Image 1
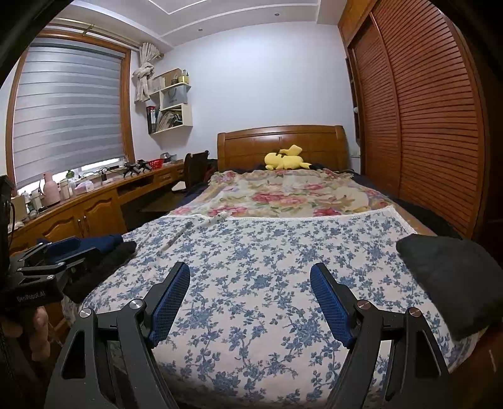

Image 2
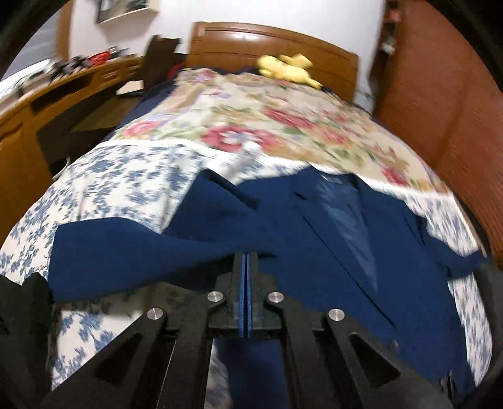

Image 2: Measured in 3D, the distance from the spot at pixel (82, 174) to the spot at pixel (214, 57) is 132.3 centimetres.
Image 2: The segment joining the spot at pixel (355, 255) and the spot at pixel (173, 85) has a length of 110.6 centimetres.
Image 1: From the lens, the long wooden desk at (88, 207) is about 94.2 centimetres away.
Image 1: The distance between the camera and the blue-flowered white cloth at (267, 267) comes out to 44.4 centimetres.
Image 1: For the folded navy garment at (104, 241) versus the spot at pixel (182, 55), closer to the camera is the folded navy garment at (104, 241).
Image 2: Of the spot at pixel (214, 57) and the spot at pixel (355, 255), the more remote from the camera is the spot at pixel (214, 57).
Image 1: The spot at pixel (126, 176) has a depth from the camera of 154.8 centimetres.
